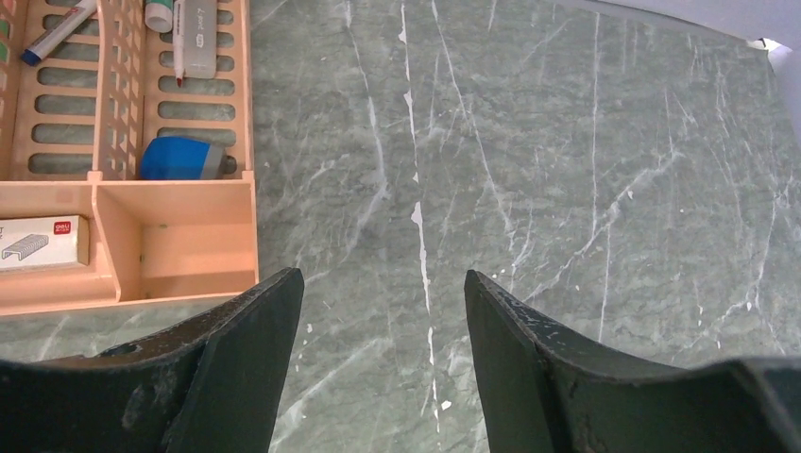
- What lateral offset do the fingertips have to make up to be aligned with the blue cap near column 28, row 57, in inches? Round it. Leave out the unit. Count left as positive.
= 11
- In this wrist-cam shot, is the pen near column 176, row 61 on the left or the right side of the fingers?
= left
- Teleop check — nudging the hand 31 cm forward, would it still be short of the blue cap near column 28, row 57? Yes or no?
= no
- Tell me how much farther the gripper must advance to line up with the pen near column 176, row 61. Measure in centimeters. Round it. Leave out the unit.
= 23
